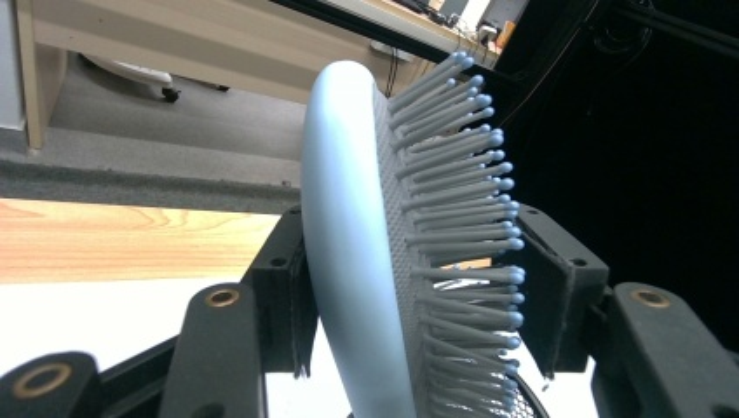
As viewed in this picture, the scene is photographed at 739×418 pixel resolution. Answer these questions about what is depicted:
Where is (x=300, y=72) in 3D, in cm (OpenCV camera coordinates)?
(-23.8, -46.6, 128.6)

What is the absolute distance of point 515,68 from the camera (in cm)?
124.7

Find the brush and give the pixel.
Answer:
[384,253]

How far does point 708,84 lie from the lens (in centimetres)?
99.8

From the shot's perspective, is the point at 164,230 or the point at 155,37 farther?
the point at 155,37

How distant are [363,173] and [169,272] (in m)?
0.258

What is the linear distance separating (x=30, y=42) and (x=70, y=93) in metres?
0.489

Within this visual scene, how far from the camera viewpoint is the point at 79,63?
155.4 cm

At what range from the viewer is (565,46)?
116.8cm

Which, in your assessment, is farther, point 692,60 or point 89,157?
point 89,157

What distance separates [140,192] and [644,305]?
133.1 centimetres

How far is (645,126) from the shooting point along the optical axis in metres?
1.135

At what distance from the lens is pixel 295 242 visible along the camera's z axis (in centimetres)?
8.6

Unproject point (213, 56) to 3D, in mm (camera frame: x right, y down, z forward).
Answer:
(-481, -468, 1153)

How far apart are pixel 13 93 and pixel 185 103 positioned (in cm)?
69.2

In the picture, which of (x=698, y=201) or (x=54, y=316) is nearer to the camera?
(x=54, y=316)

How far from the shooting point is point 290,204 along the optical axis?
1.423 m

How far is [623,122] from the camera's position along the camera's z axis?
119.5 centimetres
